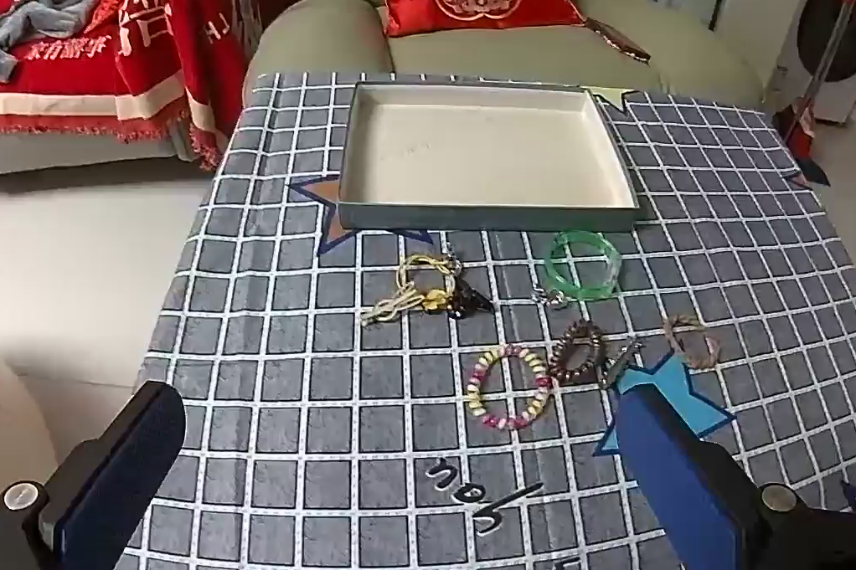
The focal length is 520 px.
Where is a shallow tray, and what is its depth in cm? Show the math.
Position in the image: (510, 158)
Opposite edges: (344, 155), (623, 158)
Apparent size = √((623 - 344)² + (158 - 155)²) = 279 px
Real size ≈ 30.3 cm
Depth = focal length × real size / apparent size = 520 × 30.3 / 279 = 56.5 cm
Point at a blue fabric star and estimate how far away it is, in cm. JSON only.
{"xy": [668, 373], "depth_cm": 38.3}
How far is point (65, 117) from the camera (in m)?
1.014
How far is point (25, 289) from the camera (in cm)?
109.1
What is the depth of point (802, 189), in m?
0.530
